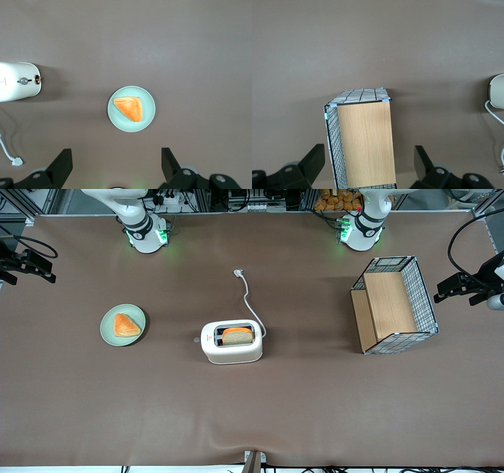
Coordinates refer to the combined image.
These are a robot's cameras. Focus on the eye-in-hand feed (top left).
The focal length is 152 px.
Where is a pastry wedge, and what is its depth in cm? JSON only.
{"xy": [129, 108], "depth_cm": 61.9}
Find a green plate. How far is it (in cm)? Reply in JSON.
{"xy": [149, 118], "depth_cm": 65.5}
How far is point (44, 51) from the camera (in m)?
0.609
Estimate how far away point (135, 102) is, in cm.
62.5
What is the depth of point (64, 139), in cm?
67.3
